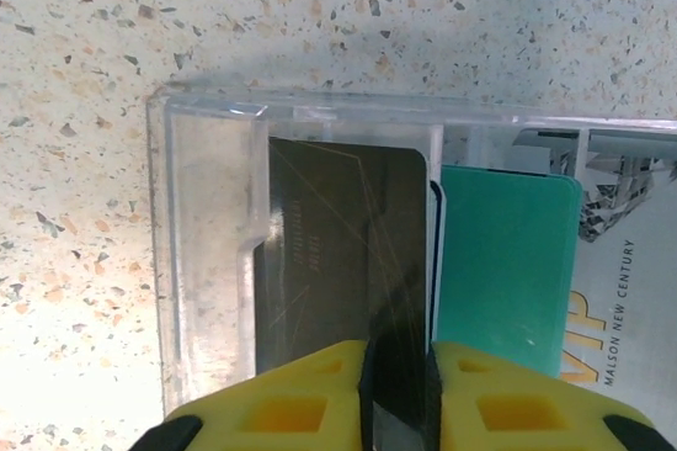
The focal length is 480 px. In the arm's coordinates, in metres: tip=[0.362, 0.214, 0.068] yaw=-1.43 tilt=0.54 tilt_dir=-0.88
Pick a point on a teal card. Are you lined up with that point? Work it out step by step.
Teal card: pixel (511, 223)
Where the gripper would land: (399, 365)
Error right in the image ≈ 0.032 m
Error up in the image ≈ 0.023 m
Image right, in the arm's axes = (cos(yaw), sin(yaw)) = (cos(-1.43), sin(-1.43)) = (0.140, -0.990)
Image up, in the arm's axes = (-sin(yaw), cos(yaw)) = (0.990, 0.140)
Move = error right × image right + error up × image up = 0.032 × (0.140, -0.990) + 0.023 × (0.990, 0.140) = (0.027, -0.028) m
New position = tip + move = (0.362, 0.214) + (0.027, -0.028) = (0.389, 0.186) m
Distance to move = √(0.027² + (-0.028)²) = 0.039 m
Lined up (within 0.02 m)? 0.039 ≥ 0.02, so no
